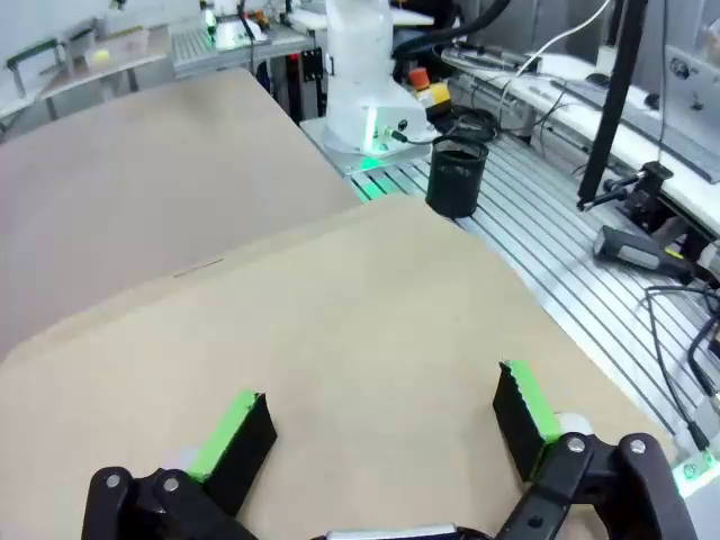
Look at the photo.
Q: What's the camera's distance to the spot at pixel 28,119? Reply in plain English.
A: Close to 132.0 centimetres.
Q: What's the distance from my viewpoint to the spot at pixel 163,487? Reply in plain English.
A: Depth: 7.9 centimetres.
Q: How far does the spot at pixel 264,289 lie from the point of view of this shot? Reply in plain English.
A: Approximately 19.7 centimetres.
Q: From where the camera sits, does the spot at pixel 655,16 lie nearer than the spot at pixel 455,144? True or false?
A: False
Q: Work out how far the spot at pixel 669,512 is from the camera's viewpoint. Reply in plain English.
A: 5.9 centimetres or so.
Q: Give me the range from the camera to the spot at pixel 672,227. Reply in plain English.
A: Somewhere near 52.4 centimetres.
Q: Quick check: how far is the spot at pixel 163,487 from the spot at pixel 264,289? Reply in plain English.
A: They're about 12.5 centimetres apart.
